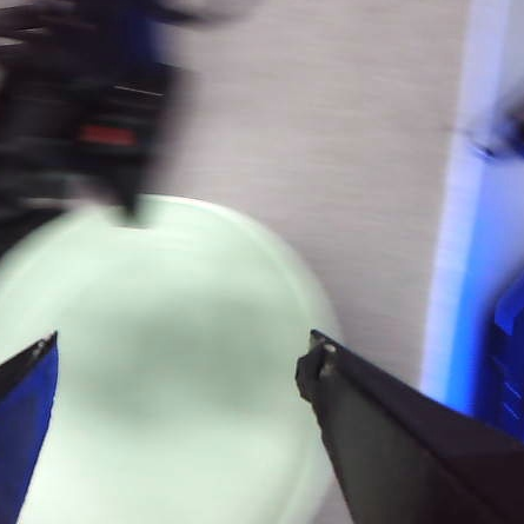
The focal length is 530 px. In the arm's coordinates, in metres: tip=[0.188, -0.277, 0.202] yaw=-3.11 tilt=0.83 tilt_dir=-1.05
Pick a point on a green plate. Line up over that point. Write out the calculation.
Green plate: at (151, 359)
Spot straight below the gripper: (348, 396)
Gap right in the picture ~ -0.109 m
Gap up in the picture ~ 0.024 m
Picture right, in the arm's axes = (cos(yaw), sin(yaw)) = (cos(-3.11), sin(-3.11)) = (-1.000, -0.032)
Picture up, in the arm's axes = (-sin(yaw), cos(yaw)) = (0.032, -1.000)
Move = gap right * picture right + gap up * picture up = -0.109 * (-1.000, -0.032) + 0.024 * (0.032, -1.000) = (0.110, -0.021) m
New position = tip + move = (0.188, -0.277) + (0.110, -0.021) = (0.298, -0.298) m
Distance to move = sqrt(0.110**2 + (-0.021)**2) = 0.112 m
Lined up already (within 0.02 m)? 0.112 >= 0.02, so no
